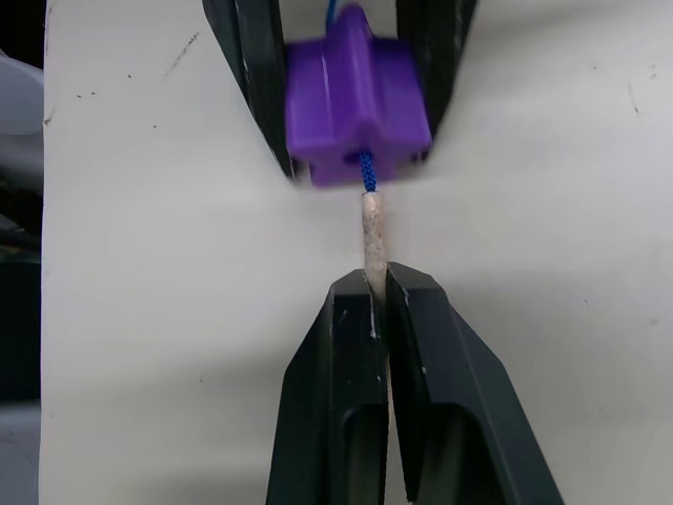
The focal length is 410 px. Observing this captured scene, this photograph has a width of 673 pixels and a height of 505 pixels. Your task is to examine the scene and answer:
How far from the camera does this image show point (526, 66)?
118 millimetres

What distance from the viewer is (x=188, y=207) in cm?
10.9

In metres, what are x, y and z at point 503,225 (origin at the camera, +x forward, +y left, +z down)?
(0.104, -0.042, -0.006)

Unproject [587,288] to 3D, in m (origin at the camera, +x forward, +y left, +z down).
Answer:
(0.100, -0.061, 0.010)

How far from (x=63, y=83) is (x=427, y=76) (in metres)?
0.11

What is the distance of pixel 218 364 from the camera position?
99 mm

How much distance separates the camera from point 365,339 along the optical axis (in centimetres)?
6.7

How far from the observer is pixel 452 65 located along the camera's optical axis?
93 mm

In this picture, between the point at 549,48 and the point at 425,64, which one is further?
the point at 549,48

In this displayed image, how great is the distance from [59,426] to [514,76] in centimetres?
15.0

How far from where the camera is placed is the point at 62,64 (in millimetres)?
124

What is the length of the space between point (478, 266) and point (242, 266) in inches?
2.32

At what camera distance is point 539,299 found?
0.10 metres

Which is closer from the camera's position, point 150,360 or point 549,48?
point 150,360

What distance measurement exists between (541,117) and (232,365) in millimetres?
105

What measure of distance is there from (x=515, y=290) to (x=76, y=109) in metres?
0.13

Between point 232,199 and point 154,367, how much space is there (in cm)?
4.6

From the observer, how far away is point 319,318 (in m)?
0.08

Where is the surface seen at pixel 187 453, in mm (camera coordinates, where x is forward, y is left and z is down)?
(94, 34, 47)

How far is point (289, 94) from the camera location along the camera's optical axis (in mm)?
93
